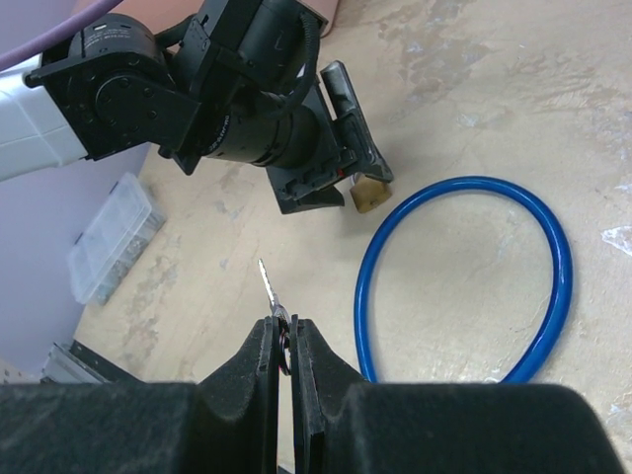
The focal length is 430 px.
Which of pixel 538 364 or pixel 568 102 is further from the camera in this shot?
pixel 568 102

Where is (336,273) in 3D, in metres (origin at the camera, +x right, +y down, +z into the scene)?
(0.020, 0.037, 0.439)

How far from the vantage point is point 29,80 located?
21.8 cm

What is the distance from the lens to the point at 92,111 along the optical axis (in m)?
0.235

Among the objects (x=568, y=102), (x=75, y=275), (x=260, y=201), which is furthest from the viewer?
(x=75, y=275)

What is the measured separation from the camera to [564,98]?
0.367 m

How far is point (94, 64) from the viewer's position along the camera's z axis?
220 mm

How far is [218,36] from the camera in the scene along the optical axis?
24.7 centimetres

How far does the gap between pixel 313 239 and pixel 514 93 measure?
0.238 meters

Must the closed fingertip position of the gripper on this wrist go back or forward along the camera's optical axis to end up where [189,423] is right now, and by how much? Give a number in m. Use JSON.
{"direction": "back", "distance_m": 0.117}

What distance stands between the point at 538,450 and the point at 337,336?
387 mm

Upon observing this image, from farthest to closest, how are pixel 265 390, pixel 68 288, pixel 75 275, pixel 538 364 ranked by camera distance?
pixel 68 288 → pixel 75 275 → pixel 538 364 → pixel 265 390

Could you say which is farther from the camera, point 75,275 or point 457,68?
point 75,275

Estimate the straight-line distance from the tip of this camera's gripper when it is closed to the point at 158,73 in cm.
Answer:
16.9

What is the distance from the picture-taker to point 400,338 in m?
0.372

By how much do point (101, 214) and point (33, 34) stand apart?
31.0cm

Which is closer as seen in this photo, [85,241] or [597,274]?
[597,274]

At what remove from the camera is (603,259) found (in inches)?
12.09

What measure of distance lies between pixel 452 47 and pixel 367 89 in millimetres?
100

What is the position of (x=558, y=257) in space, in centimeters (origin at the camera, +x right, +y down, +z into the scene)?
(17.3, 1.5, 31.4)

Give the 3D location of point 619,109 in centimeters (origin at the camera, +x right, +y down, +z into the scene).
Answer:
(23.1, -9.7, 33.8)

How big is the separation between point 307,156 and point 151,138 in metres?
0.136

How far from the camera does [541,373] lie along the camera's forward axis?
299 mm

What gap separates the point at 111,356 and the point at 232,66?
0.543m

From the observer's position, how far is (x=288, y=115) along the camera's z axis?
0.316 meters

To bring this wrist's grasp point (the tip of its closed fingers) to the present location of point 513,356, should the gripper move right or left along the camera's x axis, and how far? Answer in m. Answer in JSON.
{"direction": "right", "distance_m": 0.153}

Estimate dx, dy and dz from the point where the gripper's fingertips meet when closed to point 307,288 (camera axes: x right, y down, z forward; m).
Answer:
(0.001, 0.027, 0.306)
